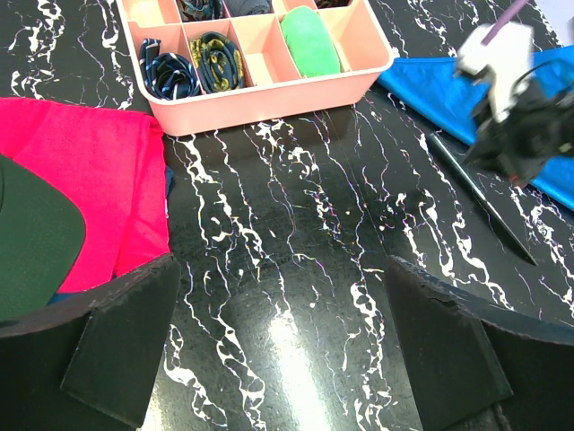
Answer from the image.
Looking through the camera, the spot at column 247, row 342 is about 0.38 meters away.
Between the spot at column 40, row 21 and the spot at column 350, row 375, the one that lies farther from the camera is the spot at column 40, row 21.
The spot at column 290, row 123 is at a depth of 0.47 meters.
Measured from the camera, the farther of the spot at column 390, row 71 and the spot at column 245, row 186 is the spot at column 390, row 71.
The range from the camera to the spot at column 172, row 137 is 0.43 meters.
